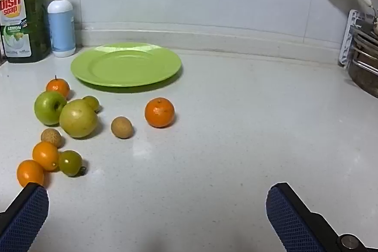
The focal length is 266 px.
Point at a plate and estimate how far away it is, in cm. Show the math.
Pixel: (126, 66)
Opposite edges: (70, 67), (181, 67)
Size in the image = 181 - 70 = 111 px
Real size ≈ 22.1 cm
Depth = focal length * real size / size in the image = 266 * 22.1 / 111 = 53.0 cm
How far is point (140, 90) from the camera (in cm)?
46.7
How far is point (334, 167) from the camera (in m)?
0.30
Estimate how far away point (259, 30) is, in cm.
63.0
